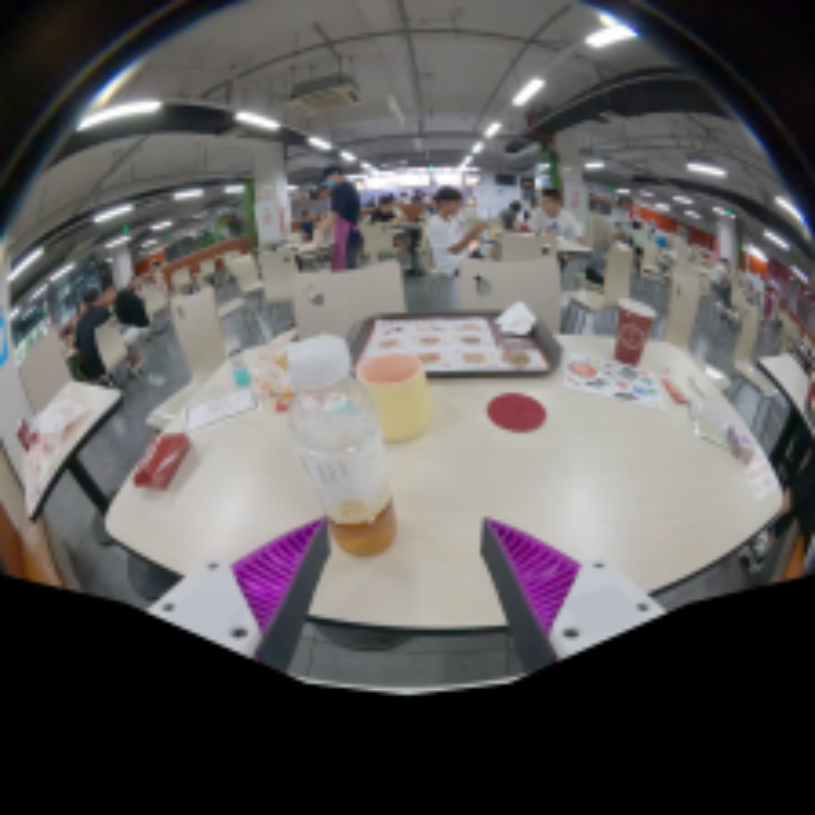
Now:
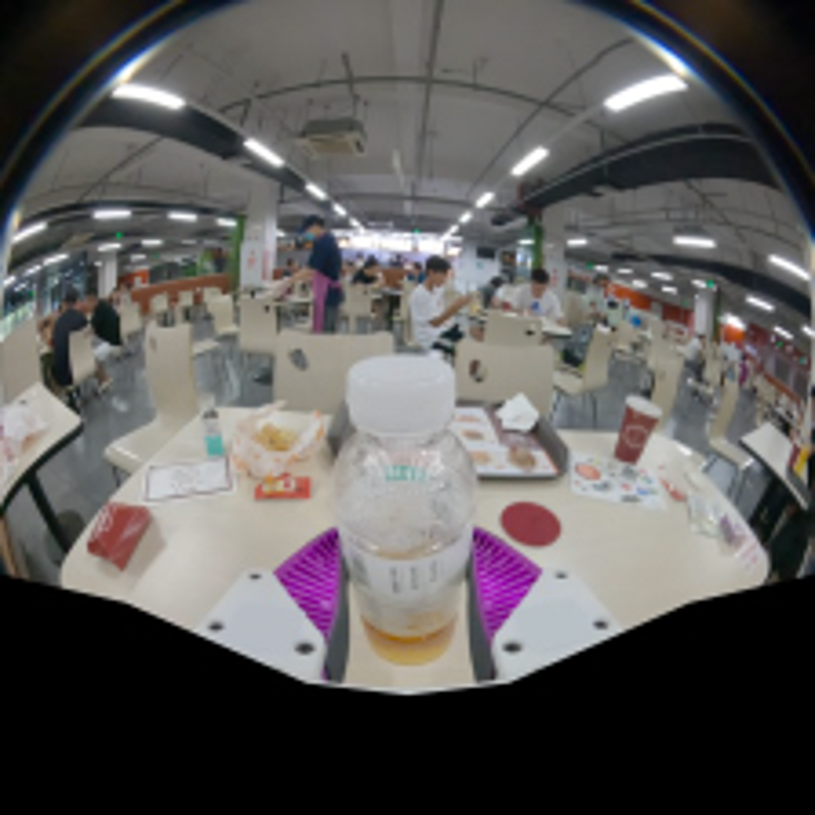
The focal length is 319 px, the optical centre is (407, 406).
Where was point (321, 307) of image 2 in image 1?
[343, 249]
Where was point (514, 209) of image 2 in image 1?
[526, 136]
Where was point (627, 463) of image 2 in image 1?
[627, 365]
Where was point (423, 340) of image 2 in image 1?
[446, 267]
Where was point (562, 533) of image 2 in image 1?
[546, 420]
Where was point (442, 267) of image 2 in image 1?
[454, 197]
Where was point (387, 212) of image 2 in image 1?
[398, 152]
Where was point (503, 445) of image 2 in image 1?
[499, 347]
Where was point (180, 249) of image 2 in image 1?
[192, 223]
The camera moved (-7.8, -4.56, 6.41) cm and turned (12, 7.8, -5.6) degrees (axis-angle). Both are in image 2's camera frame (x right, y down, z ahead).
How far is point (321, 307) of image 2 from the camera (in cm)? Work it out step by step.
Match in image 1: (343, 249)
Lens distortion: too large to triangulate
Estimated depth ≈ 282.3 cm
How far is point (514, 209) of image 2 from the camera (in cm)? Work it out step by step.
Match in image 1: (526, 136)
Lens distortion: too large to triangulate
Estimated depth ≈ 605.8 cm
